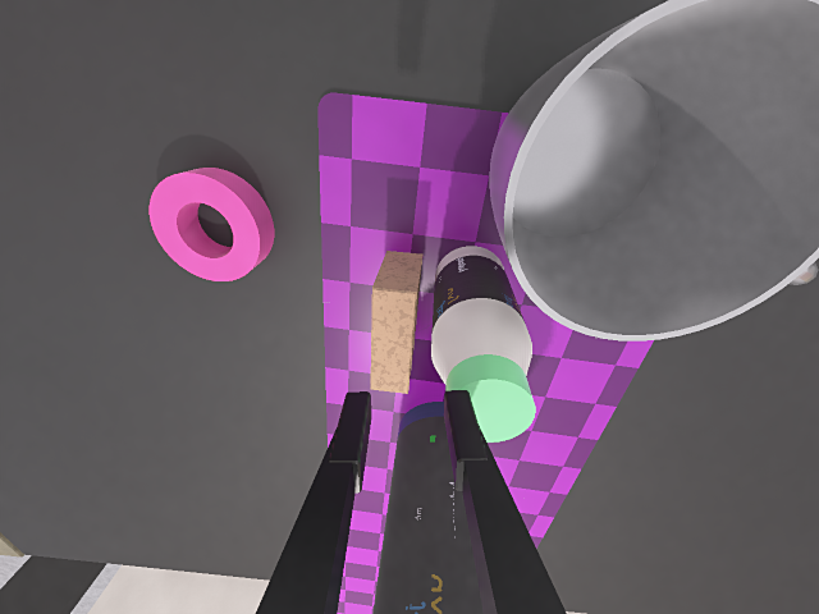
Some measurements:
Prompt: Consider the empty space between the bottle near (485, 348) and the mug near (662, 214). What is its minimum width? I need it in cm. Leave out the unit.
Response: 1.3

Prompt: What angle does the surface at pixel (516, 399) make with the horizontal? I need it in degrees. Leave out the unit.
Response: 0

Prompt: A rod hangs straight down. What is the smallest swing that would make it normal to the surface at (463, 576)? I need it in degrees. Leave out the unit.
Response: 90

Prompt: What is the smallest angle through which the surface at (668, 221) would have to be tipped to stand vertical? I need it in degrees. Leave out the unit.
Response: 6

